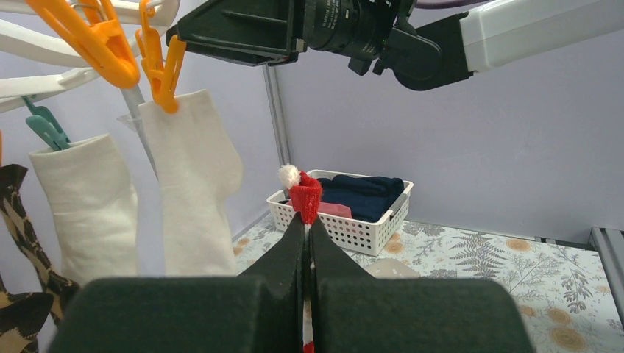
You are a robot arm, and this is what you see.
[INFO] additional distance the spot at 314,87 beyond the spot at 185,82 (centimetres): 18.1
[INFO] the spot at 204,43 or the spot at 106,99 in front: spot at 204,43
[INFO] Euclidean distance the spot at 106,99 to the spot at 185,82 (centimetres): 16.6
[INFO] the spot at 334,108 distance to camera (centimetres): 82.9
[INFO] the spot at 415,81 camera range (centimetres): 30.2
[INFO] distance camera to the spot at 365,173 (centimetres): 85.6
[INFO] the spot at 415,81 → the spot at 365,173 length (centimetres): 56.1
